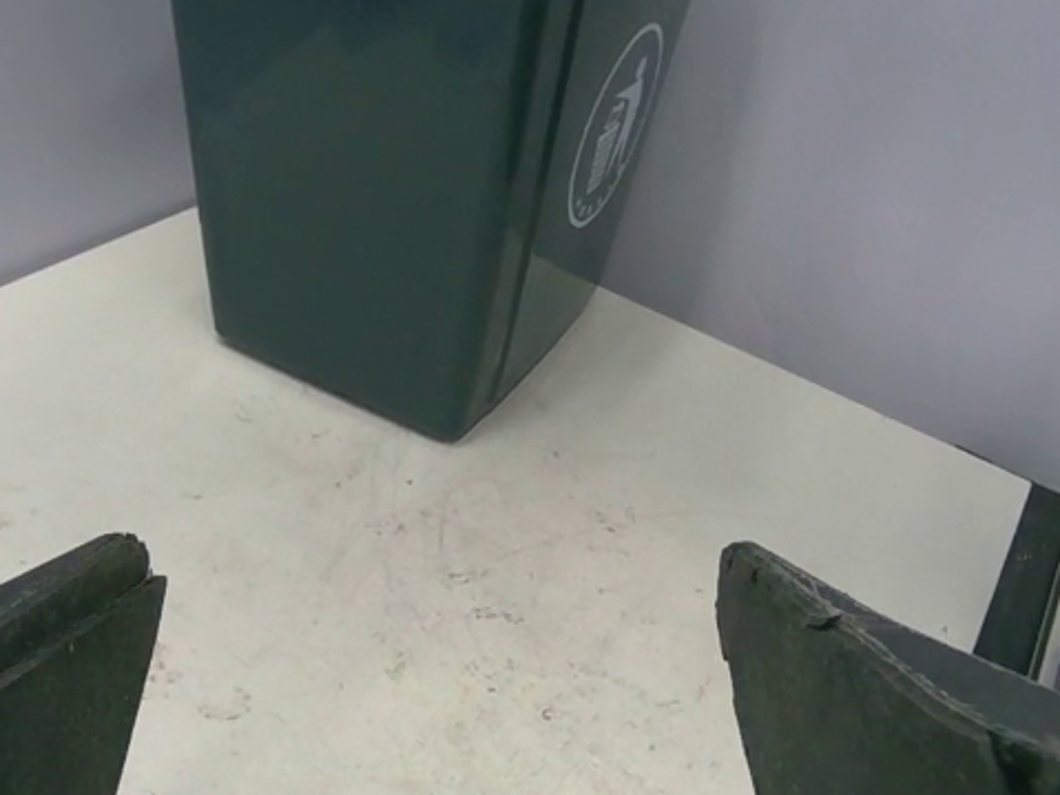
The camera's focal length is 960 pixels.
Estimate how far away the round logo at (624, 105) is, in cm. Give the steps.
Real span ≈ 13.0 cm
Opposite edges: (573, 225), (659, 26)
Span in pixels = sqrt((659 - 573)^2 + (225 - 26)^2) = 217 px
Distance = focal length * real span / span in pixels = 960 * 13.0 / 217 = 57.5 cm
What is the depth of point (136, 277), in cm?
75.3
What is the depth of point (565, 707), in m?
0.501
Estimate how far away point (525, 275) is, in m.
0.579
